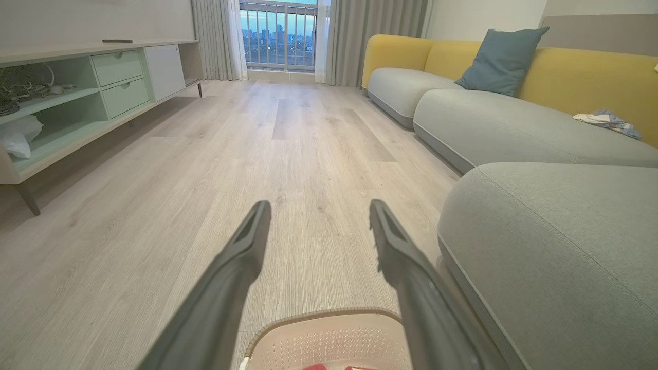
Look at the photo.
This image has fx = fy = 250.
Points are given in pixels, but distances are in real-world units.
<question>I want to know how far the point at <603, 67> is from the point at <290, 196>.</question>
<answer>About 161.9 cm</answer>
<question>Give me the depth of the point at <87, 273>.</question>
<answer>About 65.1 cm</answer>
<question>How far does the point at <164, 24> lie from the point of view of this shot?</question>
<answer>About 232.2 cm</answer>
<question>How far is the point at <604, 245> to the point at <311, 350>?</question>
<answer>About 51.8 cm</answer>
